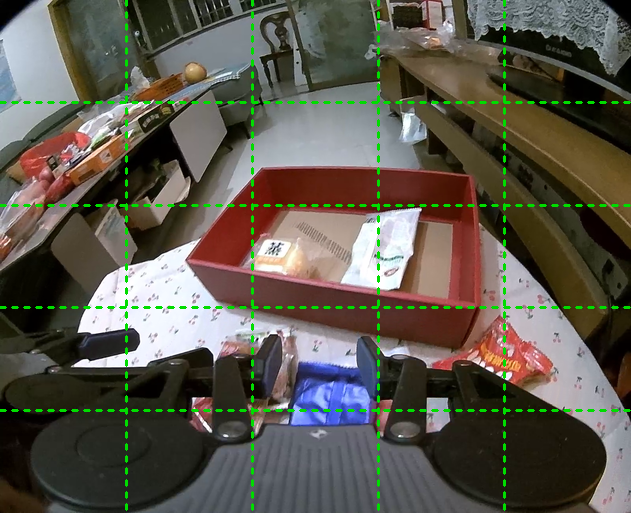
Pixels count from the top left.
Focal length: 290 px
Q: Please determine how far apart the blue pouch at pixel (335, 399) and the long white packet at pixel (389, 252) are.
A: 160 millimetres.
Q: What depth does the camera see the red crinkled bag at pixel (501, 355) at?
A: 213 millimetres.
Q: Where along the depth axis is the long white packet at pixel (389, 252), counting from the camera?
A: 303 millimetres.
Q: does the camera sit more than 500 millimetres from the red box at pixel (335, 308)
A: No.
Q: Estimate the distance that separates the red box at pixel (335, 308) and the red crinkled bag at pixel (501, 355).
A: 155 millimetres.
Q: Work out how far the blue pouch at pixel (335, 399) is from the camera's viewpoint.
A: 218 millimetres.
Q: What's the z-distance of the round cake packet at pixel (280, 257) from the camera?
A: 304 millimetres.
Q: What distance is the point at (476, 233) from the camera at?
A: 238 millimetres.
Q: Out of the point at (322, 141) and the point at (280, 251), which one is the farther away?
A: The point at (322, 141).
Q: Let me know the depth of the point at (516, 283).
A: 273 millimetres.
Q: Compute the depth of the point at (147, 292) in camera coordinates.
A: 374 millimetres.
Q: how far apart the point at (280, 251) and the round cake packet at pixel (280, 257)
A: 8 millimetres.
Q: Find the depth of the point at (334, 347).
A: 272 millimetres.
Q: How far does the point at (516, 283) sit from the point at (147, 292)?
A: 477 millimetres.
